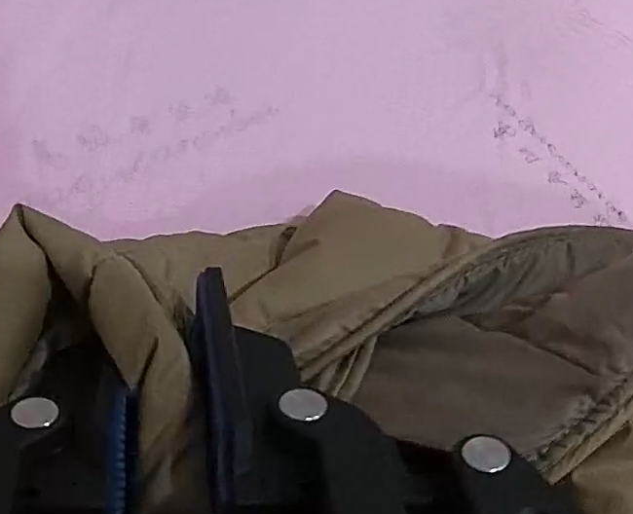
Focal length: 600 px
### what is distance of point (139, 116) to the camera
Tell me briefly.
Measured from the camera, point (139, 116) is 8.2 in away.

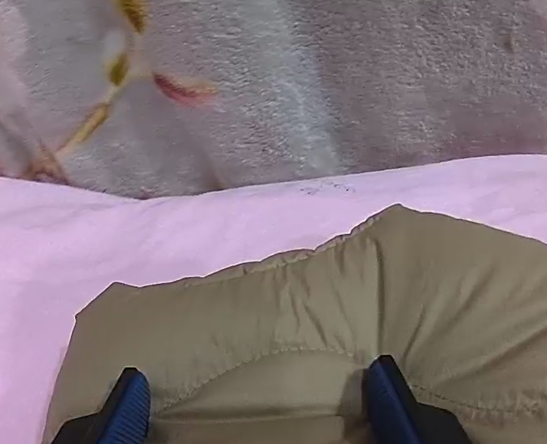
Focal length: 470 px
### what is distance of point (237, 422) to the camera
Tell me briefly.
Measured from the camera, point (237, 422) is 4.4 in away.

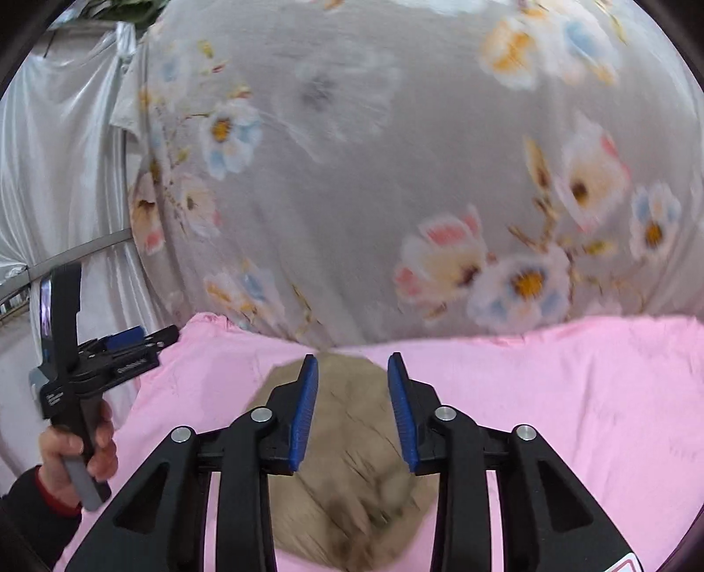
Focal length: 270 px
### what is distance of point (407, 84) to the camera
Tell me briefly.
Measured from the camera, point (407, 84) is 12.0 in away.

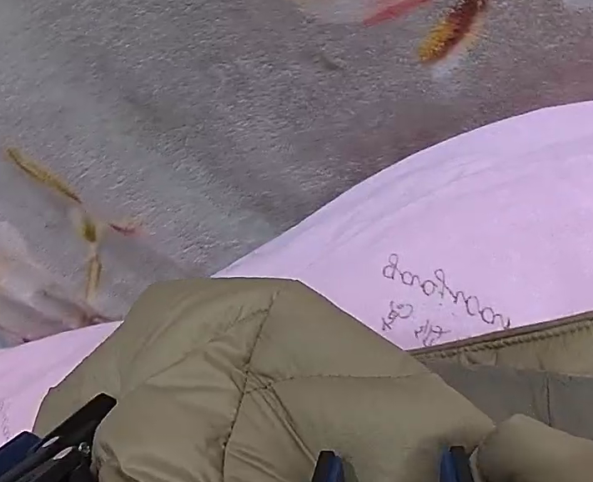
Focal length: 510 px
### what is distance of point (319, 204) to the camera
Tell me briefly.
Measured from the camera, point (319, 204) is 13.4 in away.

